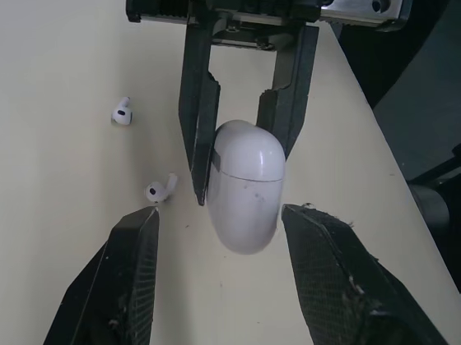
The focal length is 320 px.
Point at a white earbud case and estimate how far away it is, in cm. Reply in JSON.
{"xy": [244, 185], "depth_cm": 9.2}
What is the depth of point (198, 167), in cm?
11.7
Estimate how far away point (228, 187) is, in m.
0.096
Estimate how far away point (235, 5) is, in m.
0.111
